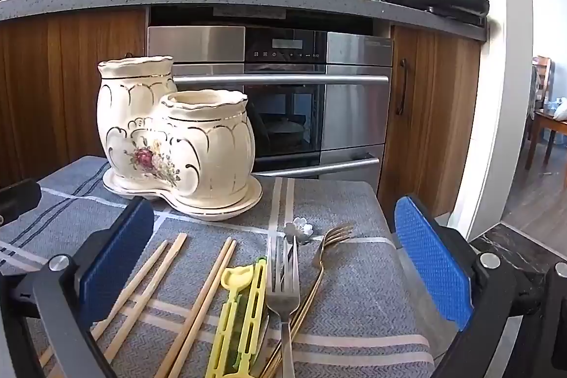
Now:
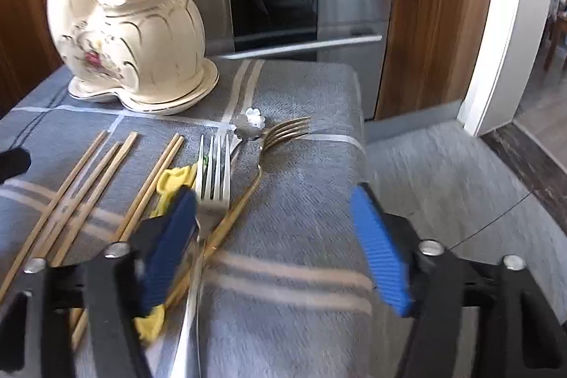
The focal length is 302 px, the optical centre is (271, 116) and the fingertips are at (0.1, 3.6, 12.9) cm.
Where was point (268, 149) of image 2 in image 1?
[323, 251]
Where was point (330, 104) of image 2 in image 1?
[362, 214]
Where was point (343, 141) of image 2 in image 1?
[381, 242]
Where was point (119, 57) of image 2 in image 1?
[183, 159]
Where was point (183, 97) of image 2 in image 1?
[233, 205]
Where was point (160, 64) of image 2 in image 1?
[219, 172]
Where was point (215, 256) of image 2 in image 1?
[297, 339]
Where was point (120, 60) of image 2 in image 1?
[182, 163]
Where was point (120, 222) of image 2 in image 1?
[188, 314]
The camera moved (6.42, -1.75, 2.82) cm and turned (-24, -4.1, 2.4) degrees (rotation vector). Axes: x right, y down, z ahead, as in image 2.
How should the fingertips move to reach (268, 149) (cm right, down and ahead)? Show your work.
Same point in image 1: (323, 251)
Lens distortion: noticeable, but triangulation still works here
Corrected for the turn = (323, 251) rotated by (24, 4.1, -2.4) degrees = (343, 115)
Disparity in x = 343 - 268 = 75 px
Pixels from centre = 343 - 271 = 72 px
Depth = (focal length * move right - pixels from centre * move ahead) / disparity = (302 * 6.42 - 72 * 2.82) / 75 = (1938.84 - 203.04) / 75 = 1735.8 / 75 = 23.1 cm
Right of the camera = (x - centre x) * depth / focal length = (268 - 271) * 23.1 / 302 = -0.2 cm
Down from the camera = (y - centre y) * depth / focal length = (149 - 116) * 23.1 / 302 = 2.5 cm
Offset = (right, down, depth) - fingertips = (-0.2, 2.5, 23.1) - (0.1, 3.6, 12.9) = (-0.3, -1.1, 10.2) cm
Between the fingers? no
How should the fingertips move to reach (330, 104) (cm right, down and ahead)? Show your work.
Same point in image 1: (362, 214)
Lens distortion: too large to triangulate
Depth ≈ 27.5 cm
Right of the camera = (x - centre x) * depth / focal length = (330 - 271) * 27.5 / 302 = 5.4 cm
Down from the camera = (y - centre y) * depth / focal length = (104 - 116) * 27.5 / 302 = -1.1 cm
Offset = (right, down, depth) - fingertips = (5.4, -1.1, 27.5) - (0.1, 3.6, 12.9) = (5.3, -4.7, 14.6) cm
Between the fingers? no
